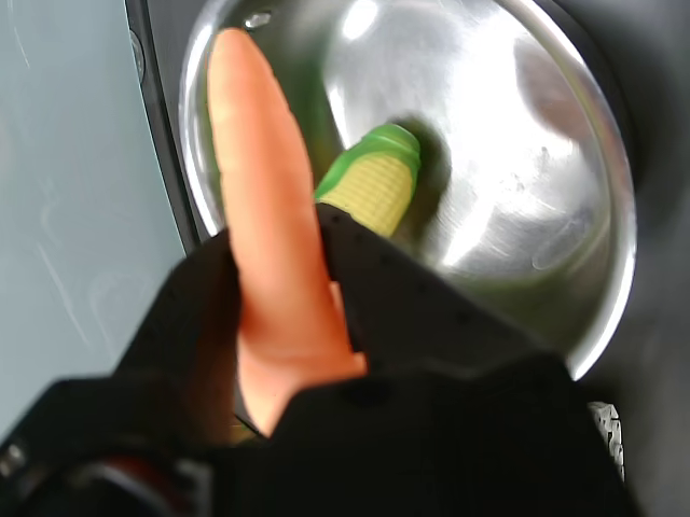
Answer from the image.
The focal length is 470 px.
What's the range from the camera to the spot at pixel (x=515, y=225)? 23.7cm.
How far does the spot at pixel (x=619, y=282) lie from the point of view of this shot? 11.3cm.
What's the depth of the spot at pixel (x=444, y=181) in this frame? 25.3cm.
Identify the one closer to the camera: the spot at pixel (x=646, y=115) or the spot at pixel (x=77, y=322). The spot at pixel (x=646, y=115).
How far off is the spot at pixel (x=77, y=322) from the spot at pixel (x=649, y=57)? 50.7cm.
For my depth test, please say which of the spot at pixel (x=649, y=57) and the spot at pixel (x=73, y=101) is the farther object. The spot at pixel (x=73, y=101).
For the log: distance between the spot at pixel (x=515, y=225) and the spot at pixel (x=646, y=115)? 10.0cm.
